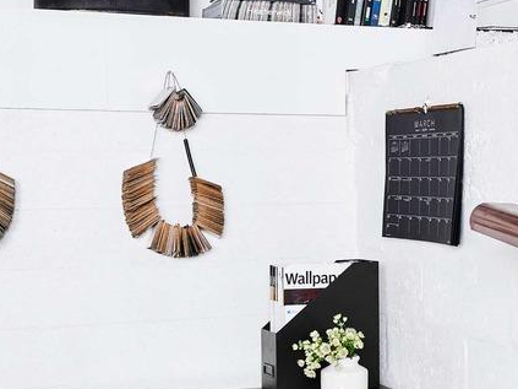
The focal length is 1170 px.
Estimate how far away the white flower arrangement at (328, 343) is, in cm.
275.0
